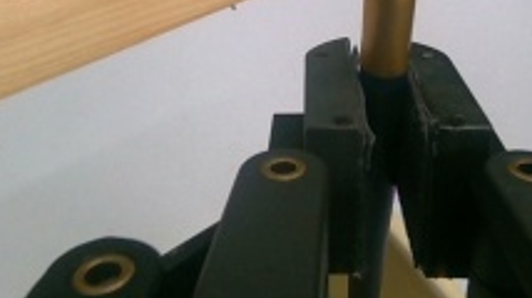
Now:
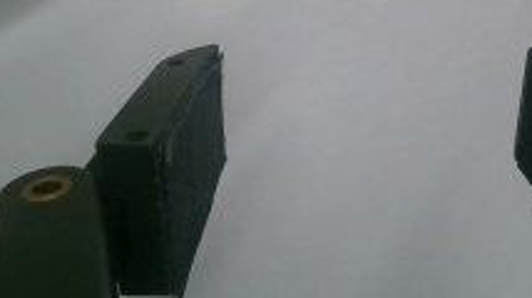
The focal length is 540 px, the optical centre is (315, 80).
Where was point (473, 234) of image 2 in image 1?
out of view
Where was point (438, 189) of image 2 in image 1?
out of view
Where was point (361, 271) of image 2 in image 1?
out of view
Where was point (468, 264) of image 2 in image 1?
out of view
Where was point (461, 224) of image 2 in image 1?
out of view
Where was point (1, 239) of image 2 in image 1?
on the gripper
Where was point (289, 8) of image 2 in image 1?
out of view
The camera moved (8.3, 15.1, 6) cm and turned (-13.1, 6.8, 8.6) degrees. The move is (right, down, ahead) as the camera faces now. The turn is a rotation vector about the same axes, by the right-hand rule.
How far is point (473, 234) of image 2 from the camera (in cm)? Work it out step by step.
In image 1: out of view, so can't triangulate
Depth ≈ 18.9 cm
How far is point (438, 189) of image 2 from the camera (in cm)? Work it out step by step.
In image 1: out of view, so can't triangulate
Depth ≈ 19.1 cm
